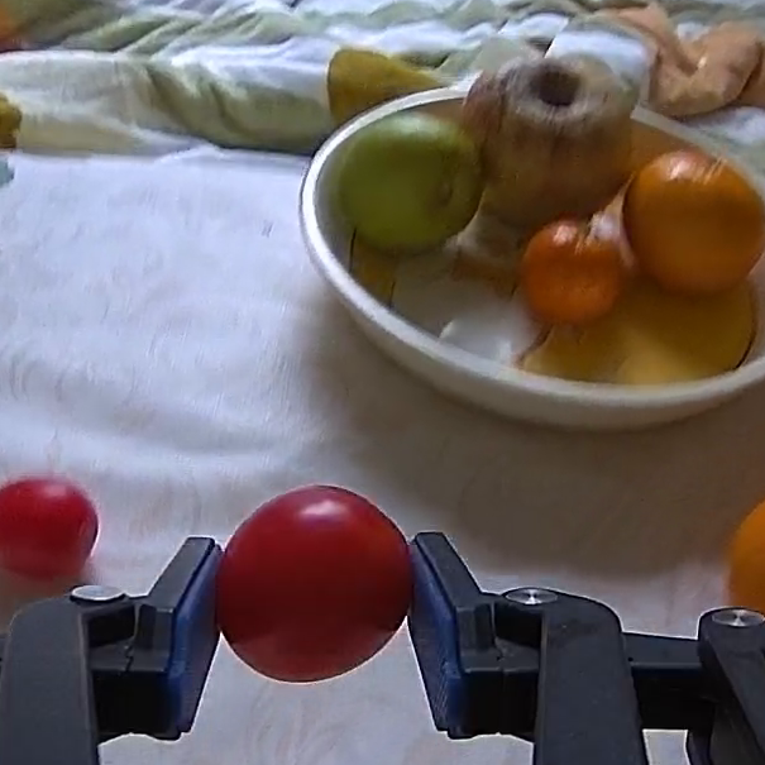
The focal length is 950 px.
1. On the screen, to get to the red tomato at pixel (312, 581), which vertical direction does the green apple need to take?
down
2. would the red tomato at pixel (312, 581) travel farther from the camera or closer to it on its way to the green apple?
farther
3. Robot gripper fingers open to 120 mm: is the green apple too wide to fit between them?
no
